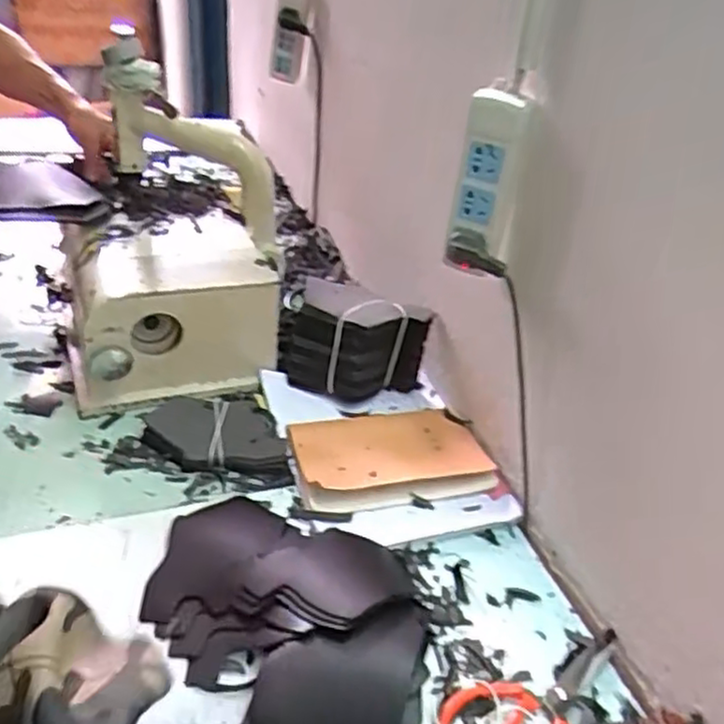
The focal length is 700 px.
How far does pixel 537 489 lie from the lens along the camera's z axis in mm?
721

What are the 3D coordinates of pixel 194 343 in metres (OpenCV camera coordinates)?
(-0.194, -0.021, 0.814)

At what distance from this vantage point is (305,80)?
1148mm

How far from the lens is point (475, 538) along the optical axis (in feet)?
2.309

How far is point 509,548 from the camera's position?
0.702 meters

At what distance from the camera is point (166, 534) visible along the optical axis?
66.0 cm

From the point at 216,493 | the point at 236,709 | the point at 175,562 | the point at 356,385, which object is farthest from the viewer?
the point at 356,385

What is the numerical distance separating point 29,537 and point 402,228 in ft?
2.904

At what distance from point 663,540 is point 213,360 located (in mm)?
514

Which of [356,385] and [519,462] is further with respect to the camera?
[356,385]

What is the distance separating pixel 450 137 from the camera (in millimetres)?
1126

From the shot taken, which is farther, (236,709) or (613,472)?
(613,472)

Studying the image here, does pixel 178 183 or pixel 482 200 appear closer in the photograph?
pixel 482 200

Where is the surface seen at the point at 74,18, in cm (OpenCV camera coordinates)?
(-97.7, -116.8, 239.3)

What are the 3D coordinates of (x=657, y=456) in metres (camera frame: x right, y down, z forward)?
(0.270, 0.086, 0.646)

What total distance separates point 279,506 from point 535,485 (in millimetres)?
263

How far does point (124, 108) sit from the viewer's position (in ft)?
2.779

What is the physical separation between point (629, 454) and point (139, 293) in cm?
53.2

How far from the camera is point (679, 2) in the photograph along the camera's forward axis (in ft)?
1.747

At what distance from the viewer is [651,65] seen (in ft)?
1.905

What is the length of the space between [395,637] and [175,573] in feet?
0.667

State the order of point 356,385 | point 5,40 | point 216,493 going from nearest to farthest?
point 216,493, point 356,385, point 5,40

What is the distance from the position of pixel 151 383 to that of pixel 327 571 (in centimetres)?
33.1
